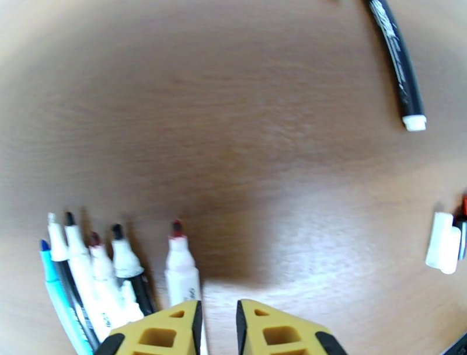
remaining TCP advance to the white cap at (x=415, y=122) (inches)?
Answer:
1.7 in.
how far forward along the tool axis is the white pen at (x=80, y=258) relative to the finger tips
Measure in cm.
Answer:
2.3 cm.
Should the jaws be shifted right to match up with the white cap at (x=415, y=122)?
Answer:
Yes.
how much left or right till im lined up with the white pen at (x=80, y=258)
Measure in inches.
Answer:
Left 3.1 in.
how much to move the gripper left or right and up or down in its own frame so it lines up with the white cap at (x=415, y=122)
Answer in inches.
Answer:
Right 4.1 in / up 2.8 in.
